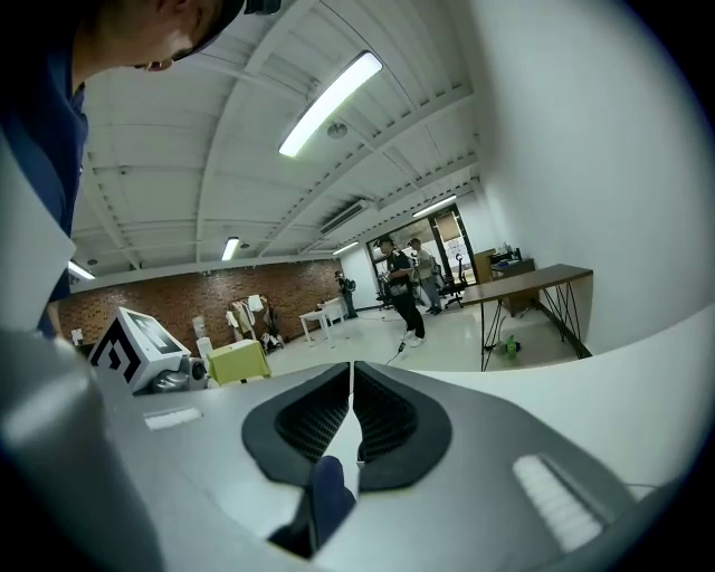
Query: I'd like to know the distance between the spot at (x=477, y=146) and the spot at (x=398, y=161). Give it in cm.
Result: 156.4
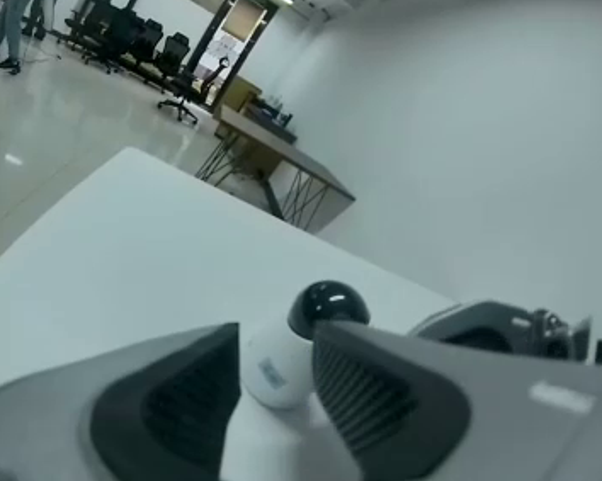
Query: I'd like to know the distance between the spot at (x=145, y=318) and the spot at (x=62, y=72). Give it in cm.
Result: 387.2
